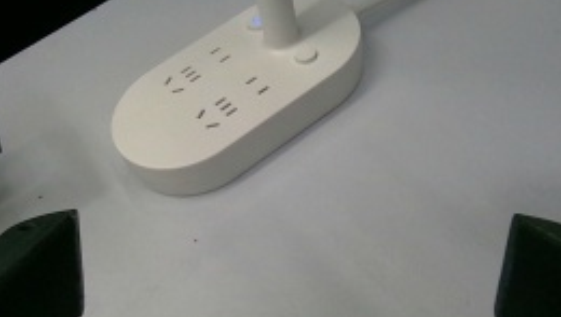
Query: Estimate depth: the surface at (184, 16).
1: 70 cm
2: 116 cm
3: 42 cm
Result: 3
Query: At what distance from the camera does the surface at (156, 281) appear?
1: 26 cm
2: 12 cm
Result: 1
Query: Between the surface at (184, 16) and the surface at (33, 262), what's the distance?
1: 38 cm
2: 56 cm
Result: 1
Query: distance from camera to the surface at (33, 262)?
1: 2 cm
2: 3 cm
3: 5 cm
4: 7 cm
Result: 4
